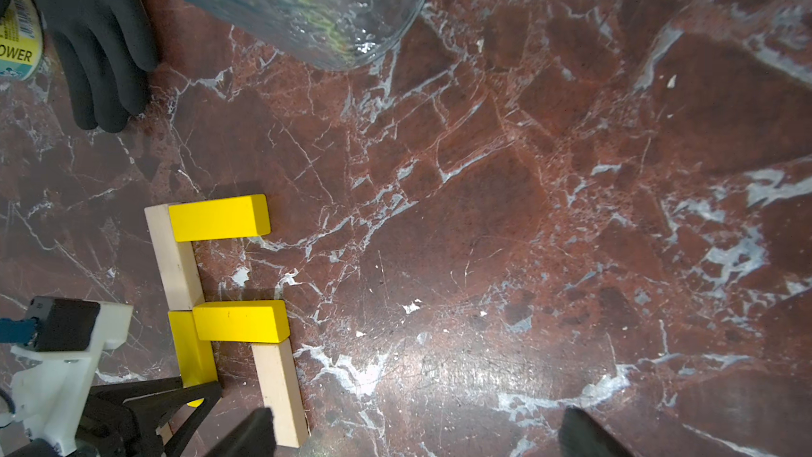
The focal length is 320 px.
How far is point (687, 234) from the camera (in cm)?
17.7
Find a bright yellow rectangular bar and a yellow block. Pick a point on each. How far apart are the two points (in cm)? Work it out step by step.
Bright yellow rectangular bar: at (194, 351), depth ≈ 29.3 cm
Yellow block: at (235, 217), depth ≈ 25.1 cm
Difference across the image ≈ 12.8 cm
Depth difference = 29.3 - 25.1 = 4.2 cm
Straight-line distance = sqrt(difference across the image^2 + depth difference^2) = sqrt(12.8^2 + 4.2^2) = 13.5 cm
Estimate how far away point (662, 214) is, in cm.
17.8
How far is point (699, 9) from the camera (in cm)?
15.8
